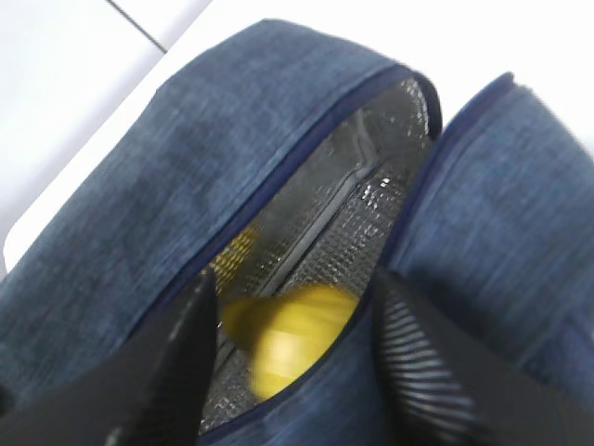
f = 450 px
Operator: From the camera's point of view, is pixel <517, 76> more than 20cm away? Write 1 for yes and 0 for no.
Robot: 1
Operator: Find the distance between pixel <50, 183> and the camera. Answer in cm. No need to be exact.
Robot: 63cm
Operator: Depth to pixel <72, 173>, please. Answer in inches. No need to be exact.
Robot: 23in
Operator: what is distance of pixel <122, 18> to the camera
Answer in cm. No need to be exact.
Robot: 55cm
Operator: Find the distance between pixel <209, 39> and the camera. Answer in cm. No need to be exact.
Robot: 56cm
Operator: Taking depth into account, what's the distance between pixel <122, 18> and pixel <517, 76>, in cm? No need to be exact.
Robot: 45cm
